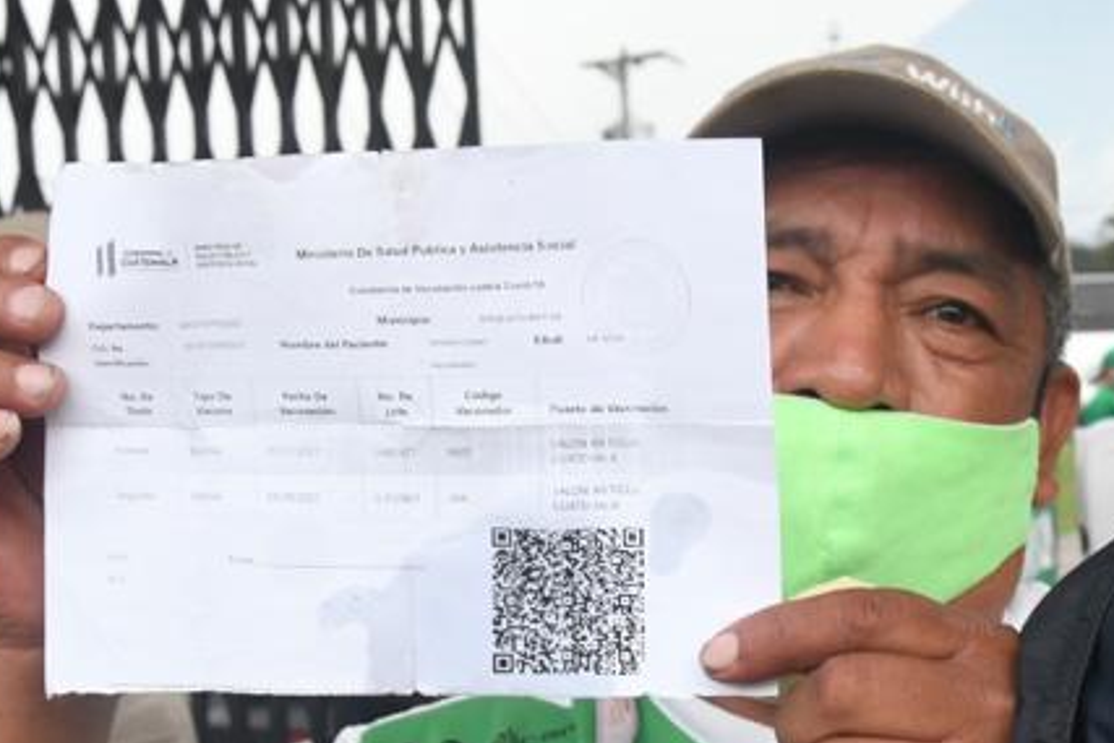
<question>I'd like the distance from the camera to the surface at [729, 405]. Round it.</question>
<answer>Somewhere near 108 cm.</answer>
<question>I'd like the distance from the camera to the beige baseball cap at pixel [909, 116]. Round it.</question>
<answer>Somewhere near 131 cm.</answer>
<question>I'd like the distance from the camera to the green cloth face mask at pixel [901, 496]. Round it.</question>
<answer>Somewhere near 118 cm.</answer>
